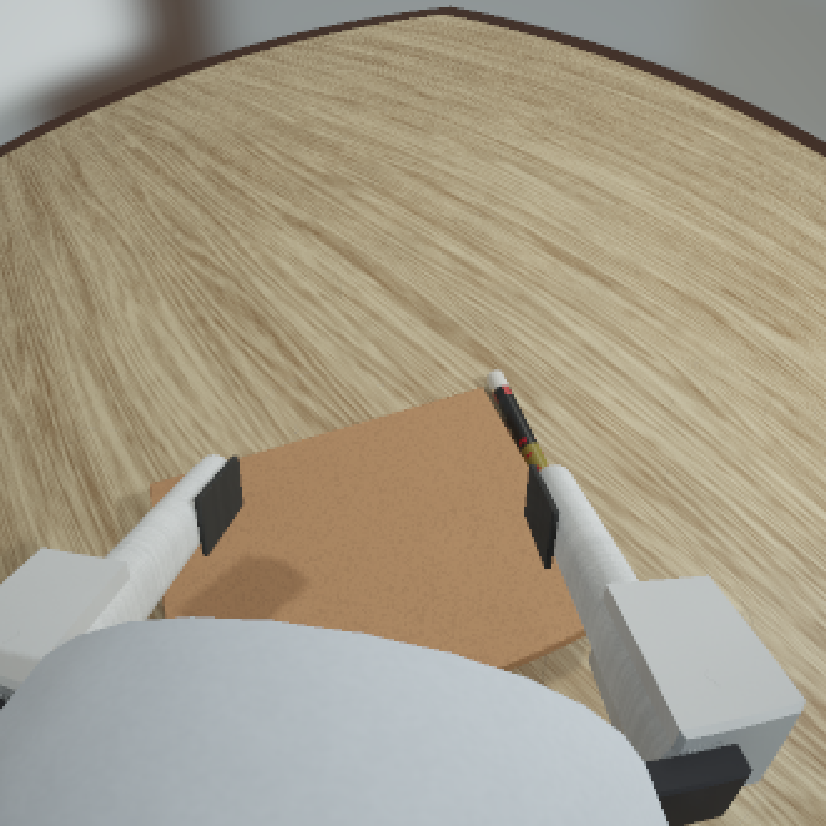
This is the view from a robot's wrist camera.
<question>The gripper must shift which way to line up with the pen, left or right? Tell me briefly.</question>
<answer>Right, I think.</answer>
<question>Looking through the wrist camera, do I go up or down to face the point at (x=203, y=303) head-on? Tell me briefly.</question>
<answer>Up, in the camera frame.</answer>
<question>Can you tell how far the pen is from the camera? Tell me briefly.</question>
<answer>11.0 in from the camera.</answer>
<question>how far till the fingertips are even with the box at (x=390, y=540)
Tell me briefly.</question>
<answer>2.4 in forward.</answer>
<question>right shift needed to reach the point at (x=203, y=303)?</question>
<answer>nope</answer>
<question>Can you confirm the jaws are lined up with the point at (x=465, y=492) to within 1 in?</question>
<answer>nope</answer>
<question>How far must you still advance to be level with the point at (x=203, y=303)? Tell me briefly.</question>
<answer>About 8.8 in, forward only.</answer>
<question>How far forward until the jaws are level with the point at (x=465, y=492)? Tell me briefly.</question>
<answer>Around 3.2 in forward.</answer>
